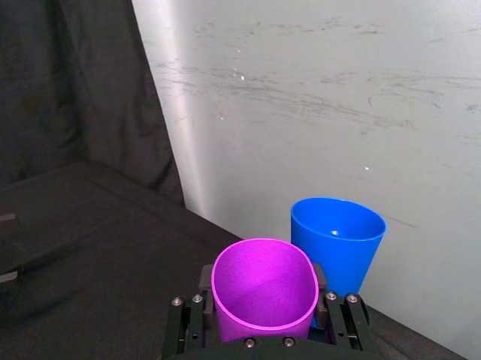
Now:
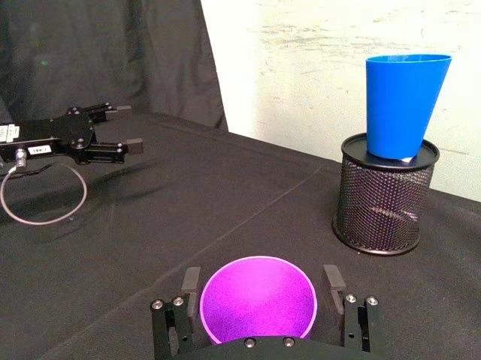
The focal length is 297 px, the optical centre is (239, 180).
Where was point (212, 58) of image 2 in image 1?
[157, 100]
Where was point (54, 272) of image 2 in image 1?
out of view
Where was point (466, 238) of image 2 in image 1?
out of view
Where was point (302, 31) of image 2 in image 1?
[250, 79]
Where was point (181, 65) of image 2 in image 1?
[122, 107]
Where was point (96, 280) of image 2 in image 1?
out of view
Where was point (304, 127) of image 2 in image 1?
[257, 177]
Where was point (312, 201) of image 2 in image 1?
hidden
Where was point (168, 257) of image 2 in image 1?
out of view
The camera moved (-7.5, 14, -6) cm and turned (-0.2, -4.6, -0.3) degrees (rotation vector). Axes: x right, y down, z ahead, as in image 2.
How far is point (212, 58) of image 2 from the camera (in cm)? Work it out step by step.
Same point in image 1: (157, 100)
Lens distortion: small
Corrected for the turn = (157, 100) rotated by (0.2, 4.6, 0.3) degrees = (183, 100)
Shift in y = 100 - 58 = 42 px
Pixels from centre = 100 - 180 = -80 px
Depth = (focal length * move down - pixels from centre * move ahead) / shift = (297 * 14 - (-80) * (-6)) / 42 = (4158 - 480) / 42 = 3678 / 42 = 87.6 cm
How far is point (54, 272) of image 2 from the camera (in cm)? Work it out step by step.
Same point in image 1: out of view, so can't triangulate
Estimated depth ≈ 30.3 cm
